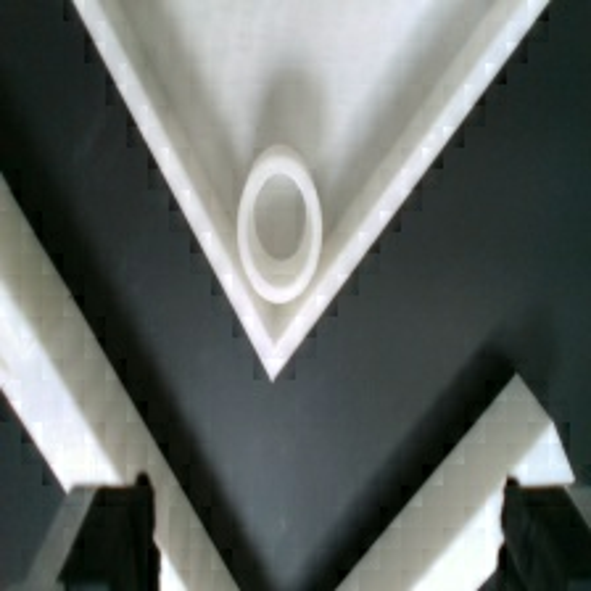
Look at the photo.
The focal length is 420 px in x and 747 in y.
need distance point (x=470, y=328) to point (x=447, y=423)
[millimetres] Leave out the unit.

29

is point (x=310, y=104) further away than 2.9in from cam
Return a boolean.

true

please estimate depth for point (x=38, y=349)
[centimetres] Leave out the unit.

16.3

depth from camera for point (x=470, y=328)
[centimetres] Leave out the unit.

19.9

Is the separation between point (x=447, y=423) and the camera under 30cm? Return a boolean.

true

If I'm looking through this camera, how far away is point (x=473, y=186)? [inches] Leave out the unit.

7.4

